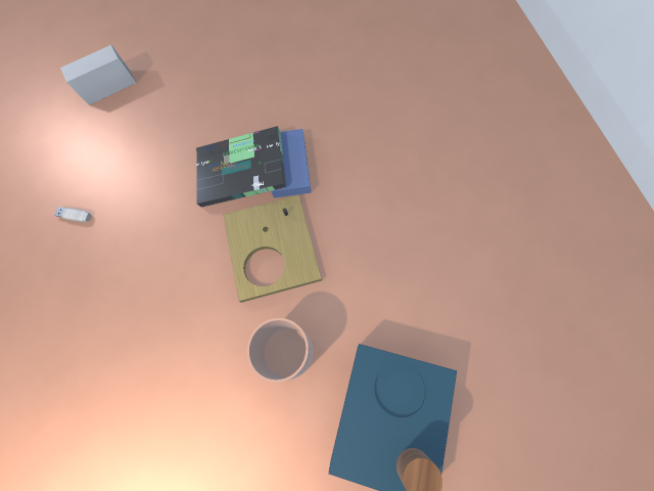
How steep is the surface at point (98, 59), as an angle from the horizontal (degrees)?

1

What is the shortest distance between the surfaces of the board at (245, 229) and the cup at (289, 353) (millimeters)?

39

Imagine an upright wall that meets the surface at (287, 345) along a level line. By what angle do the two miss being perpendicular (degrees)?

0

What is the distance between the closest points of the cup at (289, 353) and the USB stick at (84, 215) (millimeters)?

276

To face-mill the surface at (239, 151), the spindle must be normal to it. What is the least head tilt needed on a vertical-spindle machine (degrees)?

10

